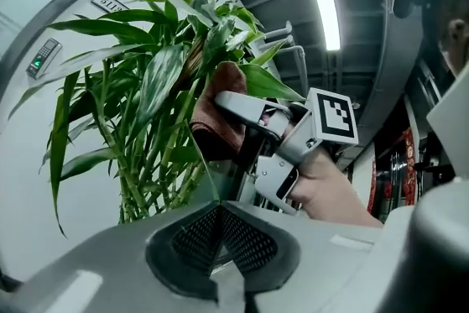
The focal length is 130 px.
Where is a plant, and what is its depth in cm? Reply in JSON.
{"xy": [142, 96], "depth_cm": 12.9}
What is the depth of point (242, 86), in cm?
17.6
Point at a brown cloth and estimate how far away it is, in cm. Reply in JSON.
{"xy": [218, 136], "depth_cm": 16.4}
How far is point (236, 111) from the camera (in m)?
0.15
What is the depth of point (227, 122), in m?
0.17
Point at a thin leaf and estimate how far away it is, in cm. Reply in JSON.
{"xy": [265, 56], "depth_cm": 26.0}
